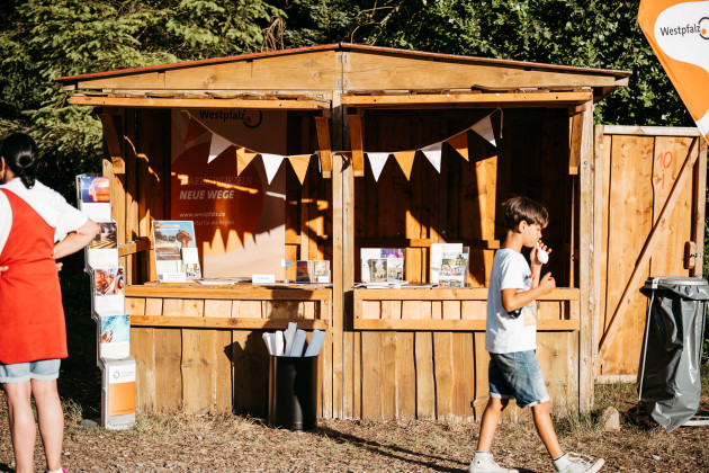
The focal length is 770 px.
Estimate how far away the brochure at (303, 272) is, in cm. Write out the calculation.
Opposite edges: (304, 260), (304, 283)
True size ≈ 20.7 cm
Size in pixels = 283 − 260 = 23 px
Depth = focal length × true size / size in pixels = 770 × 20.7 / 23 = 693.0 cm
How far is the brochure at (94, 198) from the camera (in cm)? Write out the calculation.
Opposite edges: (95, 175), (95, 222)
True size ≈ 36.8 cm
Size in pixels = 222 − 175 = 47 px
Depth = focal length × true size / size in pixels = 770 × 36.8 / 47 = 602.9 cm
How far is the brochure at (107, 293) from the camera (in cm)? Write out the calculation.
Opposite edges: (107, 268), (107, 315)
True size ≈ 37.2 cm
Size in pixels = 315 − 268 = 47 px
Depth = focal length × true size / size in pixels = 770 × 37.2 / 47 = 609.4 cm
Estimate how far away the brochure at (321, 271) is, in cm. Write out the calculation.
Opposite edges: (321, 259), (321, 283)
True size ≈ 21.4 cm
Size in pixels = 283 − 259 = 24 px
Depth = focal length × true size / size in pixels = 770 × 21.4 / 24 = 686.6 cm
